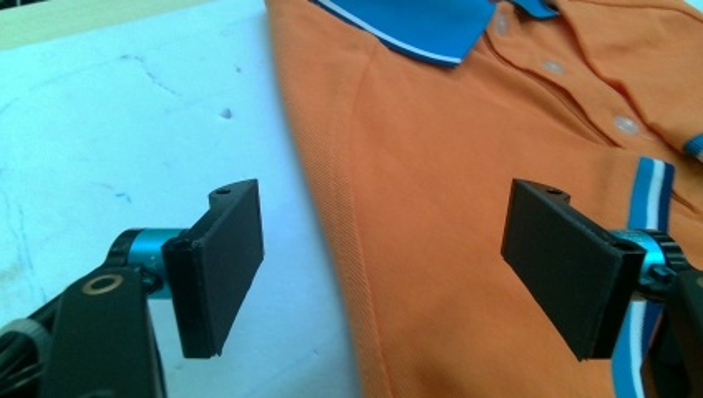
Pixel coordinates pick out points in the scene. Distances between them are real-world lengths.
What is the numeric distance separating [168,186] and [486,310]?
0.138 meters

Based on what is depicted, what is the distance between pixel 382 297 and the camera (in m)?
0.133

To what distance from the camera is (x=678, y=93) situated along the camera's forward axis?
211 mm

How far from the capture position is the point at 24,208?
140 millimetres

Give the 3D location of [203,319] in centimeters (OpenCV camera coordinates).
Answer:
(-3.0, 2.4, 7.3)

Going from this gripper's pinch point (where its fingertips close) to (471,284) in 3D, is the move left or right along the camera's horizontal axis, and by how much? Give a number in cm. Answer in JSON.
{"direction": "right", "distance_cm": 3.7}

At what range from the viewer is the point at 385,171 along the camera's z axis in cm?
16.6

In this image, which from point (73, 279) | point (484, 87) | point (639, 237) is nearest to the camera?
point (639, 237)

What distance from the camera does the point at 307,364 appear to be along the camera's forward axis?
0.396 feet

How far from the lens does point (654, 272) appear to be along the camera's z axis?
0.235 ft

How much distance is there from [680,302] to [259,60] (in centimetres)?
19.8

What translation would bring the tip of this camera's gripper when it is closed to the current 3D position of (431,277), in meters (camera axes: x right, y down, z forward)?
(0.022, 0.023, 0.026)

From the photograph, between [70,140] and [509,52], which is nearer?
[70,140]

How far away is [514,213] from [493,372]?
2.36 inches

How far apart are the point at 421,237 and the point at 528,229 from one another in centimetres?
5.8

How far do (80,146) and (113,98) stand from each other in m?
0.031

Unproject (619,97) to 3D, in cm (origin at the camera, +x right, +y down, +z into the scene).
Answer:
(14.9, -5.7, 19.9)

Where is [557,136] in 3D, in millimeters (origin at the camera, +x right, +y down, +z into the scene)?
(106, -32, 184)

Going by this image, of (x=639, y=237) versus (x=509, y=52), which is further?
(x=509, y=52)

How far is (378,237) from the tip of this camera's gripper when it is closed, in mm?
36

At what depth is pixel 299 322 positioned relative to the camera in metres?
0.128

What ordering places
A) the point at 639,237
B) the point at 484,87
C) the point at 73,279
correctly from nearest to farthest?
the point at 639,237 < the point at 73,279 < the point at 484,87

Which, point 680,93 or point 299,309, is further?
point 680,93

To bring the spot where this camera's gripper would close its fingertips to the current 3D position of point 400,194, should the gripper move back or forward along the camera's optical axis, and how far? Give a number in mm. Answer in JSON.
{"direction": "forward", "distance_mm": 47}

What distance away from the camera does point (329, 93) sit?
189mm

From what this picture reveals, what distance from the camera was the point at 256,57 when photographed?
0.199 m

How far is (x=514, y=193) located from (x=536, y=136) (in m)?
0.098
